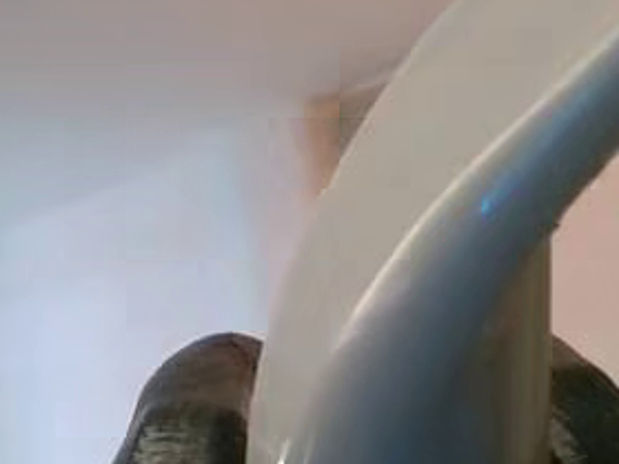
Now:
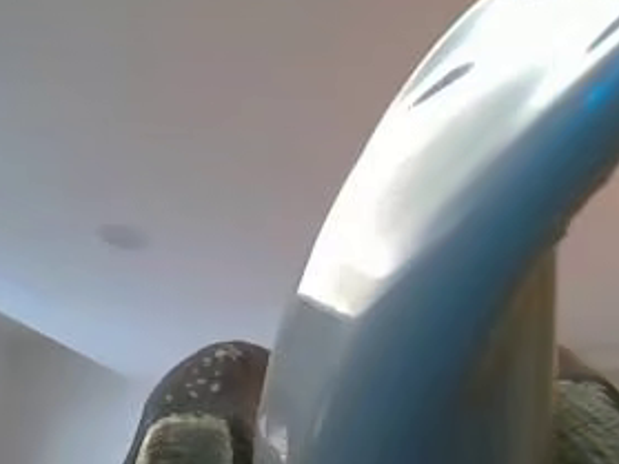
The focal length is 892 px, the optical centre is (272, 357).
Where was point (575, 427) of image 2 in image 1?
on the gripper
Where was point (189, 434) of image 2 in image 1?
on the gripper
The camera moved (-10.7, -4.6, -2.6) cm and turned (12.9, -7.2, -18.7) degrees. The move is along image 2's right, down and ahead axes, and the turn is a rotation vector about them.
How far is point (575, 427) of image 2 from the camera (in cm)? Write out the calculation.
Match in image 1: it moves with the camera, so can't triangulate
Estimated depth ≈ 6.8 cm
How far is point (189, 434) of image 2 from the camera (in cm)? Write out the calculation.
Match in image 1: it moves with the camera, so can't triangulate
Estimated depth ≈ 7.0 cm
